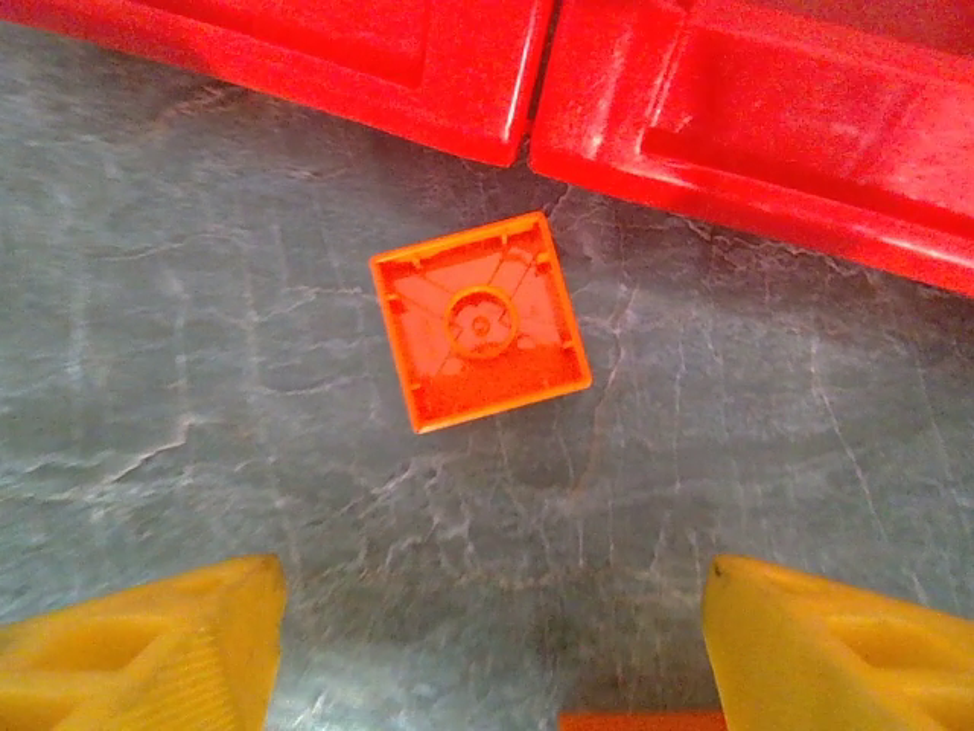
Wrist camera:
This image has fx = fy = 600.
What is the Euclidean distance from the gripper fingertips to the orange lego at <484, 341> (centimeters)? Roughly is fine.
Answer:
4
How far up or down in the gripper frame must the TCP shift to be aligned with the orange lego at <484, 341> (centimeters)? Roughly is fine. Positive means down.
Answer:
-3
